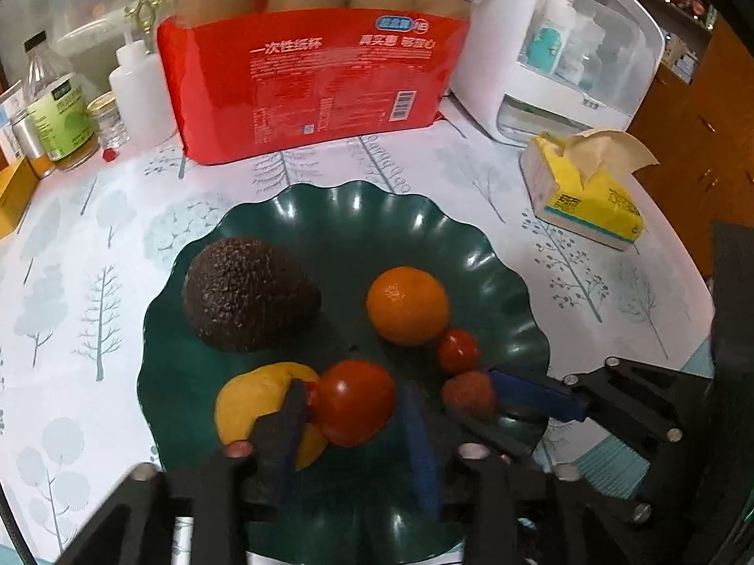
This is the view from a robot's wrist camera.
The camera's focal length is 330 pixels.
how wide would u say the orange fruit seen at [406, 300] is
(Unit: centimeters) Probably around 4.3 centimeters.
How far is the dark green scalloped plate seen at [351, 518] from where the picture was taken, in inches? The depth is 5.4 inches.
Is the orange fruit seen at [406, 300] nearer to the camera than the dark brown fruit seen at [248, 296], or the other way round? It's the dark brown fruit.
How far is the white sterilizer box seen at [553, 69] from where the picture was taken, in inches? Roughly 10.3 inches from the viewpoint.
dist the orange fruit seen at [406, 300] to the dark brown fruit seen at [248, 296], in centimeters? Somewhere around 7.9 centimeters.
